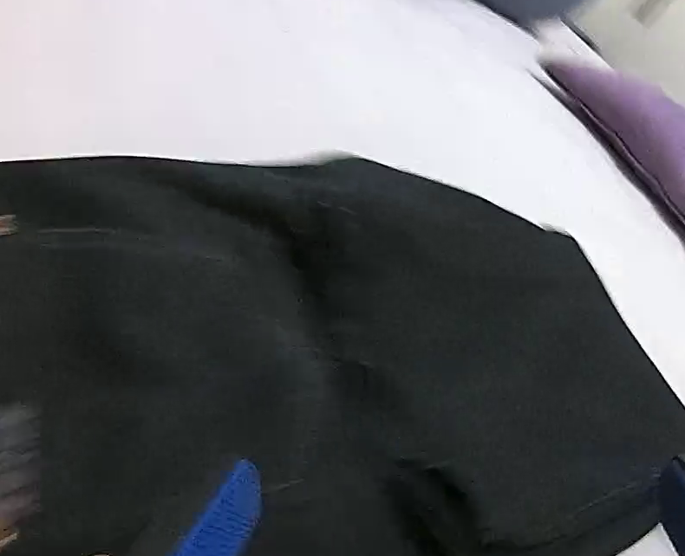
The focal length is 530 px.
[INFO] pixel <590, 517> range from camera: 21.4 cm
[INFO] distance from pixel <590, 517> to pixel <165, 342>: 20.2 cm
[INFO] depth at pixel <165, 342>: 18.4 cm
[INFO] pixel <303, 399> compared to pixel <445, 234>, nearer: Pixel <303, 399>
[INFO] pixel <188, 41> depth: 33.2 cm
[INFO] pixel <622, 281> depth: 40.3 cm
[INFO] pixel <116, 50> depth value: 29.1 cm
